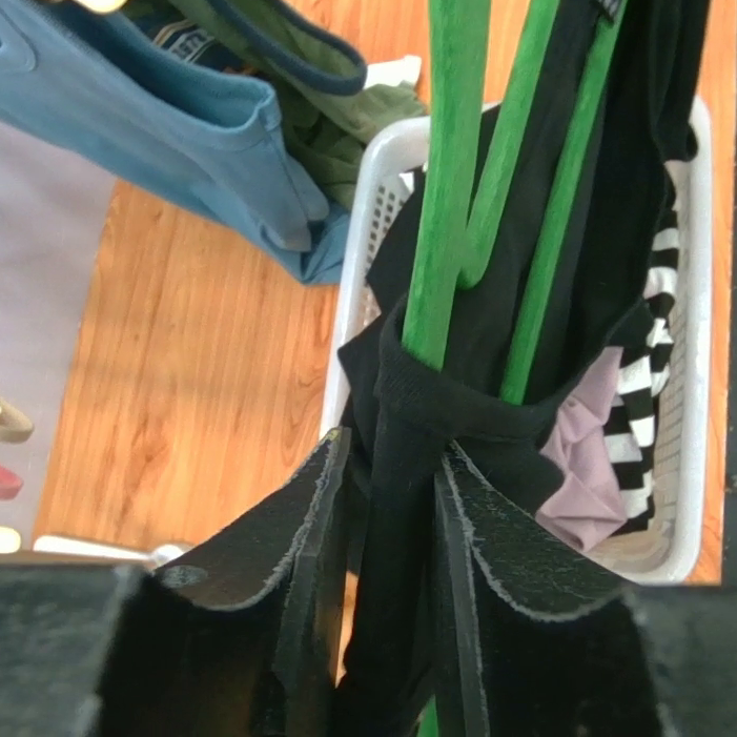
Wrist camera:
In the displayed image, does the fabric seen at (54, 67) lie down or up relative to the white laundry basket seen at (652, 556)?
Up.
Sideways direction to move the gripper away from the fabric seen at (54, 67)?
Right.
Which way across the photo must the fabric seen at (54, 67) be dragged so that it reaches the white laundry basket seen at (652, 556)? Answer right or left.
Right.
